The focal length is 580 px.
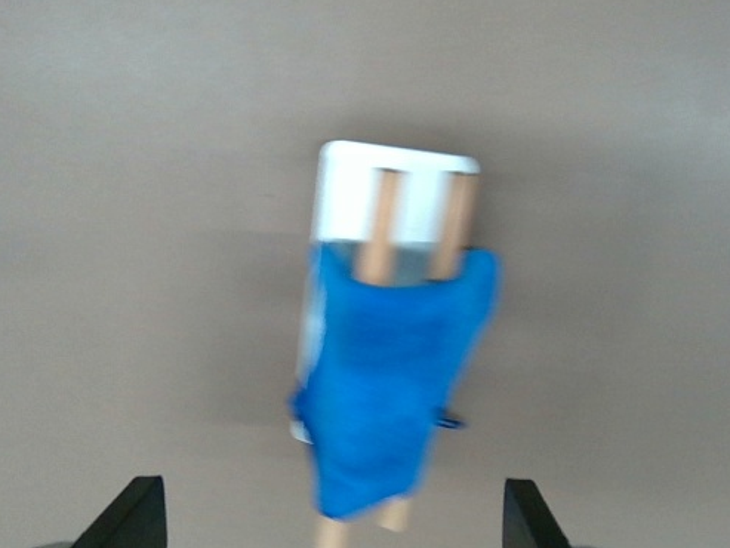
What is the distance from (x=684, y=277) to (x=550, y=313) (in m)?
0.109

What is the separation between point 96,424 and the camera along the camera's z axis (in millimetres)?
463

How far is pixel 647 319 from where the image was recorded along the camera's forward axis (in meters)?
0.455

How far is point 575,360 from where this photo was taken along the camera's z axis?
1.519ft

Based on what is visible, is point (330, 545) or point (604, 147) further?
point (604, 147)

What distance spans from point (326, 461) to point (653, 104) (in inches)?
13.17

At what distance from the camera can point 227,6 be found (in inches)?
15.08

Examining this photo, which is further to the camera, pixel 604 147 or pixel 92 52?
pixel 604 147

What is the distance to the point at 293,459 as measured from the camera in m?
0.479

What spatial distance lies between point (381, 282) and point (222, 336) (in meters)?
0.193

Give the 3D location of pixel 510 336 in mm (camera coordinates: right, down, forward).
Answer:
(116, 50, 455)

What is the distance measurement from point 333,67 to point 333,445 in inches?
9.80

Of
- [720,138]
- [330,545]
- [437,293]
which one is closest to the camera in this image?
[437,293]

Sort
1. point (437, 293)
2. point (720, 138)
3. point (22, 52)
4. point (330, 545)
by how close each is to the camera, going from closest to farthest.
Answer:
1. point (437, 293)
2. point (330, 545)
3. point (22, 52)
4. point (720, 138)

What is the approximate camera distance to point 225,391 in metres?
0.459

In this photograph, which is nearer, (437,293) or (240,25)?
(437,293)

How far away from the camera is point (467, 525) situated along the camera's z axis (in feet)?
1.654

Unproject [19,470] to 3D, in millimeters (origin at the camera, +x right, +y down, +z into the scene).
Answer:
(-288, 164, 472)

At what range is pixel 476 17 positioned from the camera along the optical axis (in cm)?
39.0

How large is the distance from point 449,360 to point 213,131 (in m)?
0.226

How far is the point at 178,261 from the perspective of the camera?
1.407 ft

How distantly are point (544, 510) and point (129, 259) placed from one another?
1.224 feet

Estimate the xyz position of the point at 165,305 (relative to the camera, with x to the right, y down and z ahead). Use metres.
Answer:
(-0.152, 0.024, 0.438)
